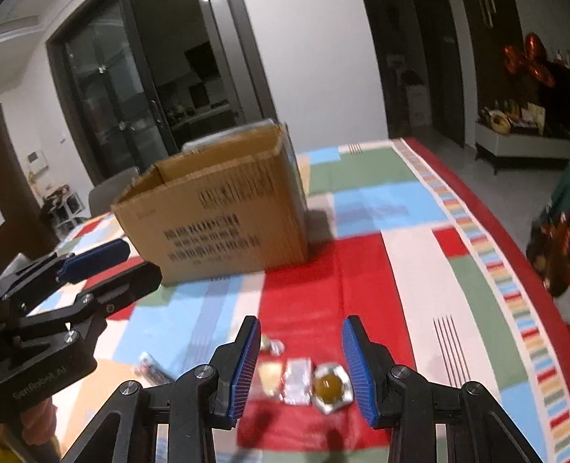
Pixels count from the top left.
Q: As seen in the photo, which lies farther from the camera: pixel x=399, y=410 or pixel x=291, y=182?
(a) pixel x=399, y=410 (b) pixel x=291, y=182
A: (b) pixel x=291, y=182
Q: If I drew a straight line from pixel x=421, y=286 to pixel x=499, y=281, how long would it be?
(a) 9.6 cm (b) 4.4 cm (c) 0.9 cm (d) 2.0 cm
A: (a) 9.6 cm
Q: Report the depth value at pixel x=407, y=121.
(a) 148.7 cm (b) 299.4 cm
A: (b) 299.4 cm
